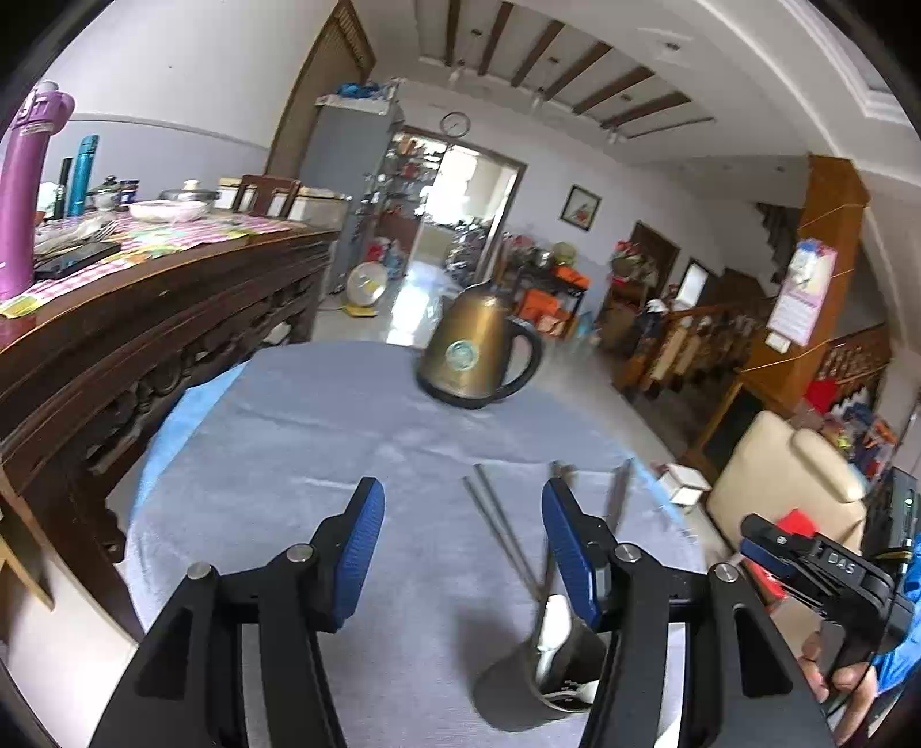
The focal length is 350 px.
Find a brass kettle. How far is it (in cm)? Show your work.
Location: (465, 359)
Edges: (431, 395), (515, 317)
Size in the image = √((515 − 431)² + (395 − 317)²) = 115 px
Actual size ≈ 20.8 cm
Distance = focal length × actual size / size in the image = 350 × 20.8 / 115 = 63.3 cm
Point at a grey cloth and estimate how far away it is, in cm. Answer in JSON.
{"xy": [315, 416], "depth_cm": 47.6}
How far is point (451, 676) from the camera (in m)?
0.232
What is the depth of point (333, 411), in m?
0.503
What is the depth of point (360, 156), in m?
2.279
